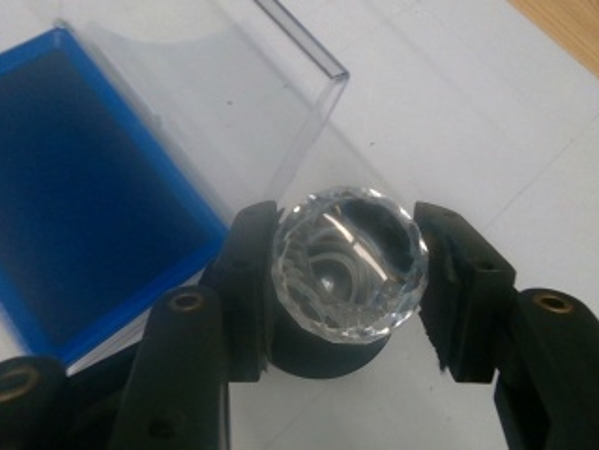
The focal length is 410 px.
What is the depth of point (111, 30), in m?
0.209
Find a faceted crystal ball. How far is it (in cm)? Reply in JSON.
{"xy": [349, 265], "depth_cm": 8.8}
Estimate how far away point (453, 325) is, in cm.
8.1
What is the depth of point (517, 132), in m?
0.223
